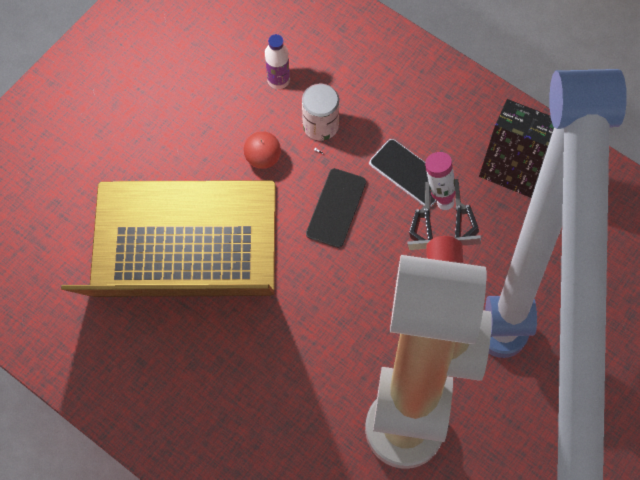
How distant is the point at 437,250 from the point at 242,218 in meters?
0.52

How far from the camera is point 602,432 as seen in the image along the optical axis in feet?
4.36

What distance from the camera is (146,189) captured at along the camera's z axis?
2.13 metres

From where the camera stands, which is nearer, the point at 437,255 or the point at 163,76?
the point at 437,255

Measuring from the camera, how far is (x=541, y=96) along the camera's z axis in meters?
3.07

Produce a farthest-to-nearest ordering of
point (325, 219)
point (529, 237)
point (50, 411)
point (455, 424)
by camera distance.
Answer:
point (50, 411), point (325, 219), point (455, 424), point (529, 237)

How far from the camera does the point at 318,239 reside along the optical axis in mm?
2091

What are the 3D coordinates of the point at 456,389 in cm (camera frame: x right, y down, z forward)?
(25.5, 27.9, 198.5)

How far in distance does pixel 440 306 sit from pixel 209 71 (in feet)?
3.31

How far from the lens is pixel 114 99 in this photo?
7.284 feet

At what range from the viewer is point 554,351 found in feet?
6.60

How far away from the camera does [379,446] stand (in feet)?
6.26

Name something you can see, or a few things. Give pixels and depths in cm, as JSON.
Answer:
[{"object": "phone", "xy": [402, 169], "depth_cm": 214.8}, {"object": "laptop", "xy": [182, 239], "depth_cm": 208.6}]

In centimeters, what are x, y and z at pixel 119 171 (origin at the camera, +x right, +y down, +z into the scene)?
(-40.7, -13.9, 215.7)

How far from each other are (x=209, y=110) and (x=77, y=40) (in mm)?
336

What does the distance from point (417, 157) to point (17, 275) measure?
2.711ft

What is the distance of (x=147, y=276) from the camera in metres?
2.06

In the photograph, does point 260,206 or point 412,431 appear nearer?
point 412,431
